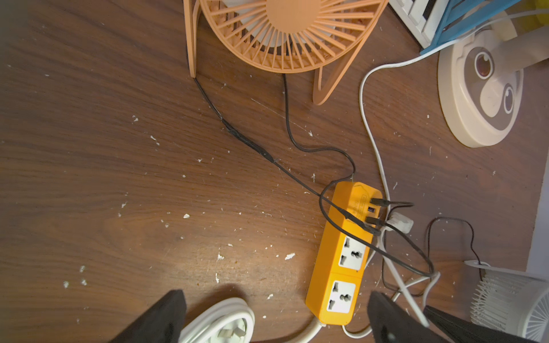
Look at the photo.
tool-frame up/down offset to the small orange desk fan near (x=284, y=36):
11.7 cm up
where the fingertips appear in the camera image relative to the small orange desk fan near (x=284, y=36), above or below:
Below
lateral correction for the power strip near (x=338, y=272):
Right
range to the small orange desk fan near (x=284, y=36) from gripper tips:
17.1 cm
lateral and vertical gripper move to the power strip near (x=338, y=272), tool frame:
7.5 cm right, 10.0 cm down
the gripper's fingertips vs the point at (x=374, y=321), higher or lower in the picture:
Higher
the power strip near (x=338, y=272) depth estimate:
22.4 cm
